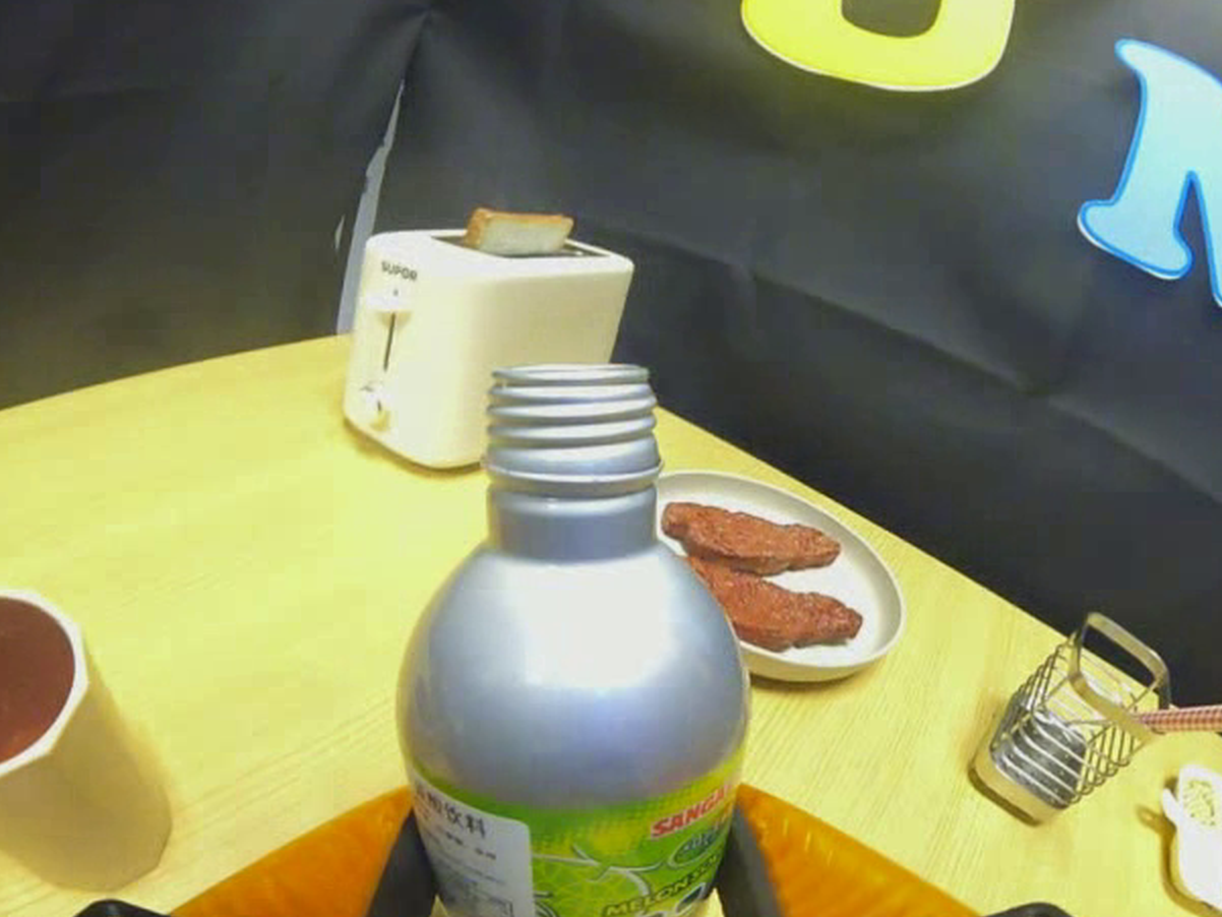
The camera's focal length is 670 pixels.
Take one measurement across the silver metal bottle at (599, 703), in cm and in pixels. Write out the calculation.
Real size ≈ 5.6 cm
Edges: (401, 703), (749, 703)
Size in pixels = 749 - 401 = 348 px
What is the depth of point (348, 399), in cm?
47.1
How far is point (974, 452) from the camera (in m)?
0.517
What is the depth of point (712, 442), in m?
0.589
